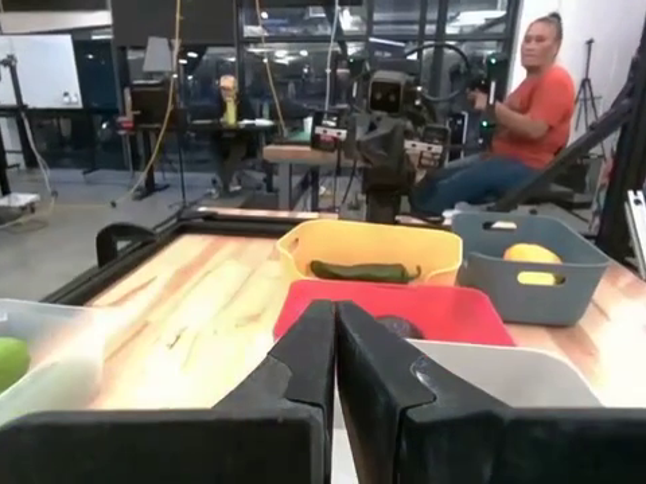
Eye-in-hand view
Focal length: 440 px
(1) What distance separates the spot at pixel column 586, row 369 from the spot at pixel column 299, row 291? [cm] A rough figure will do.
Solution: Looks like 28 centimeters.
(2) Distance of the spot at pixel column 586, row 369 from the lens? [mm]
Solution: Roughly 421 millimeters.
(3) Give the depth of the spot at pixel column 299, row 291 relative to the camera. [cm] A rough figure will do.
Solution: It's 43 centimeters away.
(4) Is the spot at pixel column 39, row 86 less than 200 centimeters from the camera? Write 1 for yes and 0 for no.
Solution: 0
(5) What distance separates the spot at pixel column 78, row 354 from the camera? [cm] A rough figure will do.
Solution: The camera is 33 centimeters from the spot at pixel column 78, row 354.
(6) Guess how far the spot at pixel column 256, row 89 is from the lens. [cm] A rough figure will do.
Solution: Close to 437 centimeters.
